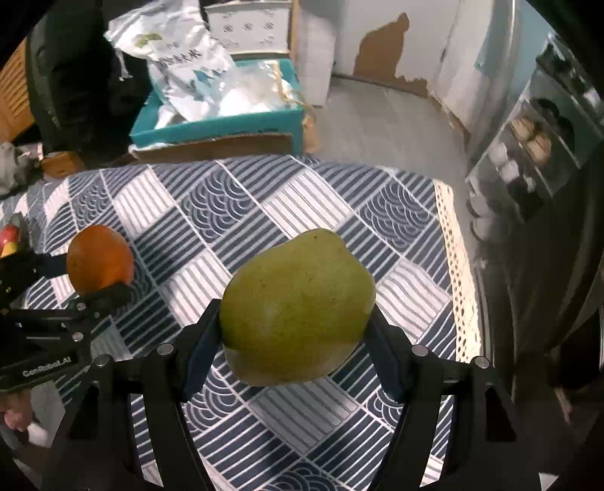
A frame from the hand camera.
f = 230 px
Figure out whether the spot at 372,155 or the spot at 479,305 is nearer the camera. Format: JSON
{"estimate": "spot at 479,305"}
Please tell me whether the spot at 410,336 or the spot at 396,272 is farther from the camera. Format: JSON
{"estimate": "spot at 396,272"}
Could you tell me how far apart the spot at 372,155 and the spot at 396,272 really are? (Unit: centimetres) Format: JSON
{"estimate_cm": 76.6}
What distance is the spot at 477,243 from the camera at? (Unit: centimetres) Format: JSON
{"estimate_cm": 68.8}
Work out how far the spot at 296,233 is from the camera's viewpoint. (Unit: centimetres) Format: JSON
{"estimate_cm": 24.8}
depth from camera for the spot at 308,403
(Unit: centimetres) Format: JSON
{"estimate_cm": 17.4}
